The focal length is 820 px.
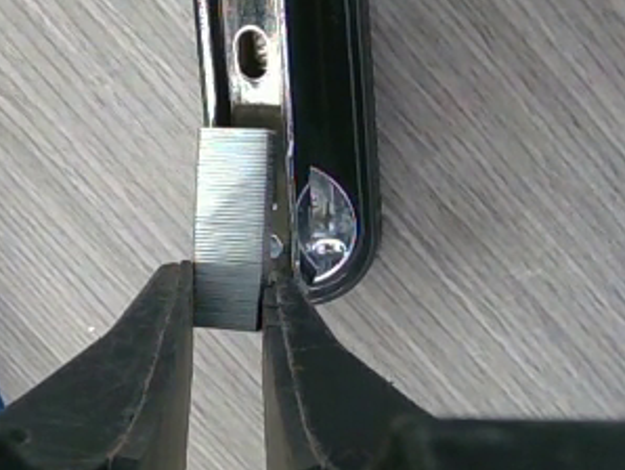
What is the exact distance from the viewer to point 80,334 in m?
0.210

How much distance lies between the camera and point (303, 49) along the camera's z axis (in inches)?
5.74

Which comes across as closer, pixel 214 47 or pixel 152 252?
pixel 214 47

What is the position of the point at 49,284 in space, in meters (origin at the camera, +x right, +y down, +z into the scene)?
(-0.067, 0.013, 0.206)

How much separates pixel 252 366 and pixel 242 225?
0.244 feet

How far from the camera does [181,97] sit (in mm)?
180

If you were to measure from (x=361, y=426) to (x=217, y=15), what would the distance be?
0.271 feet

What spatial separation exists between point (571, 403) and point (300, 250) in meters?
0.075

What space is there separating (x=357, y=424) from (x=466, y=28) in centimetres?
10.4

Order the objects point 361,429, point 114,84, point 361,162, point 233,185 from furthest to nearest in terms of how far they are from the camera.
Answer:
point 114,84 > point 361,162 > point 233,185 > point 361,429

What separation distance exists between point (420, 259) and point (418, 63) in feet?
0.142

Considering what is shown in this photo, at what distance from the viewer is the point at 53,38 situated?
179mm

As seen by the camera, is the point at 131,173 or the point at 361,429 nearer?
the point at 361,429

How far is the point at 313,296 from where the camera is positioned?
172 mm

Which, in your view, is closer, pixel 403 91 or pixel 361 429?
pixel 361 429

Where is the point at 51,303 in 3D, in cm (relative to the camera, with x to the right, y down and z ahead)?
(-6.7, 1.7, 20.8)

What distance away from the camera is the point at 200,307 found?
0.462ft

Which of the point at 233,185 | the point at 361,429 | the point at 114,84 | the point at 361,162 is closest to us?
the point at 361,429

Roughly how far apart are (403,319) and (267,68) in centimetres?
7.6

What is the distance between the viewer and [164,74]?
0.178 metres

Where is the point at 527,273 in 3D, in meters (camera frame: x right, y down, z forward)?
(0.046, 0.008, 0.181)

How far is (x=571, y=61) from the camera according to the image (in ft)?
0.533

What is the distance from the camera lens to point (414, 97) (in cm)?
17.1
